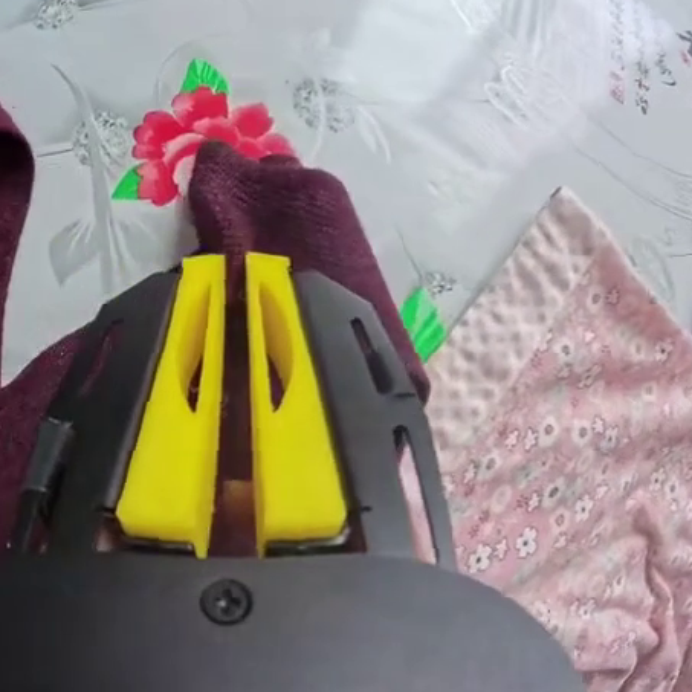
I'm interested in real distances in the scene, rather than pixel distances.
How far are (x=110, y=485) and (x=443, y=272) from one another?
6.92 inches

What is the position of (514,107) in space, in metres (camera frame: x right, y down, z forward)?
(0.107, -0.130, 0.224)

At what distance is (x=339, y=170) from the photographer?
0.198 metres

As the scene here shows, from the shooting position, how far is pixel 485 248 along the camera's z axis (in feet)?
0.691

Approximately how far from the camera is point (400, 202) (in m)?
0.203

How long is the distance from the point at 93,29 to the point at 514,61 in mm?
263

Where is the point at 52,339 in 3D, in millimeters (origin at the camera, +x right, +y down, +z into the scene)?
(-132, 1, 165)

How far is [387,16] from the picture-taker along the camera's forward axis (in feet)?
0.700

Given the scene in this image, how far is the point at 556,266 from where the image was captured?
205 millimetres

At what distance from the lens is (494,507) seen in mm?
184

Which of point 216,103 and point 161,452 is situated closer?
point 161,452

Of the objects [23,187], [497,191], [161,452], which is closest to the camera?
[161,452]

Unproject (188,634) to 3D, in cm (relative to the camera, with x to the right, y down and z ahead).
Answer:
(-1.6, 3.6, 4.5)

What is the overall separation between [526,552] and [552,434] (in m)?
0.054

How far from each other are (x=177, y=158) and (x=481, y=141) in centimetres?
16.2

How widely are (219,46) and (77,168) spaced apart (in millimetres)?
106

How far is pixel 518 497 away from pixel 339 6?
27.4 cm

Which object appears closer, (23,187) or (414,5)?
(23,187)

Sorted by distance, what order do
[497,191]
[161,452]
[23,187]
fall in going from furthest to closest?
[497,191] → [23,187] → [161,452]

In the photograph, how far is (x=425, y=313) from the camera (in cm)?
20.1

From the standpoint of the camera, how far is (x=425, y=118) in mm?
210

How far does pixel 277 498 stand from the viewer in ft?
0.220
